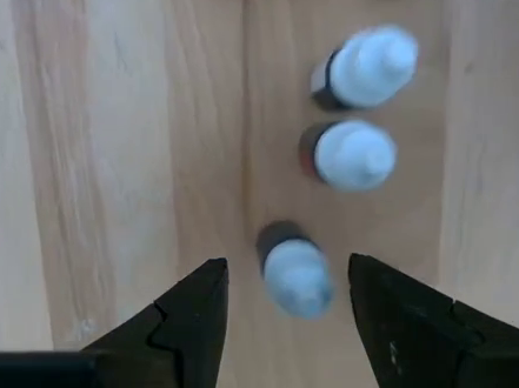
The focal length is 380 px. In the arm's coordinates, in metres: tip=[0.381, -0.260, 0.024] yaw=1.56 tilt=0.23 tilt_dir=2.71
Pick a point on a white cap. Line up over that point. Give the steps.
White cap: at (357, 148)
Where the gripper would land: (286, 265)
Offset right in the picture ≈ 0.012 m
Offset up in the picture ≈ 0.033 m
Picture right, in the arm's axes = (cos(yaw), sin(yaw)) = (cos(1.56), sin(1.56)) = (0.011, 1.000)
Picture up, in the arm's axes = (-sin(yaw), cos(yaw)) = (-1.000, 0.011)
Move = offset right * picture right + offset up * picture up = 0.012 * (0.011, 1.000) + 0.033 * (-1.000, 0.011) = (-0.033, 0.012) m
Goal = tip + move = (0.381, -0.260) + (-0.033, 0.012) = (0.348, -0.248) m
Distance to move = sqrt((-0.033)^2 + 0.012^2) = 0.035 m
Lined up before moving (within 0.02 m)? 0.035 >= 0.02, so no
